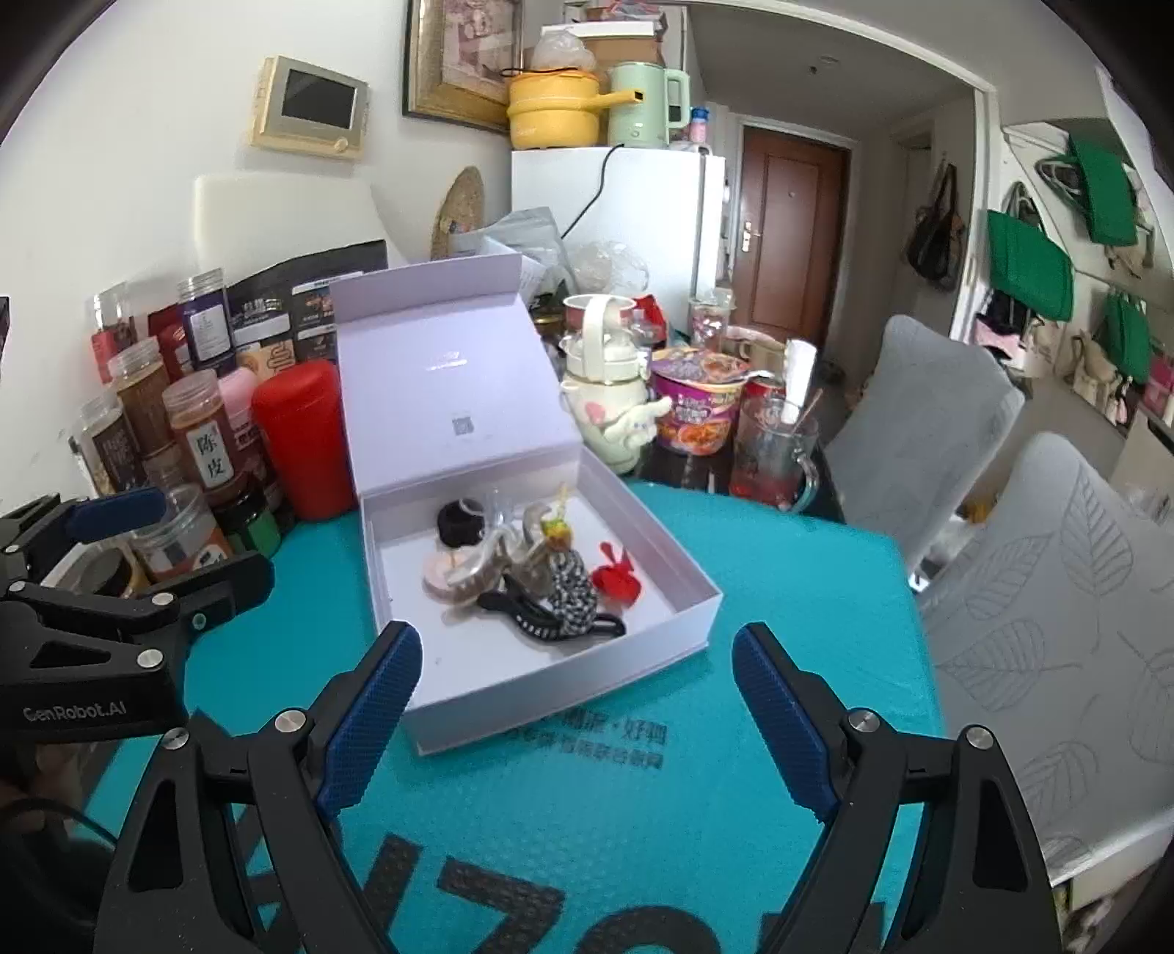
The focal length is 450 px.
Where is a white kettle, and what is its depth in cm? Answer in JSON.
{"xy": [605, 389], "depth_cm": 43.9}
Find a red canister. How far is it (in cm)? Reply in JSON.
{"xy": [299, 402], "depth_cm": 35.9}
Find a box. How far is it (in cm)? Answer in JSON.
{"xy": [454, 409], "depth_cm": 42.1}
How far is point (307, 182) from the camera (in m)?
0.455
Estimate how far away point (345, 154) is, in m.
0.484
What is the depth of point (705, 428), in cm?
53.6
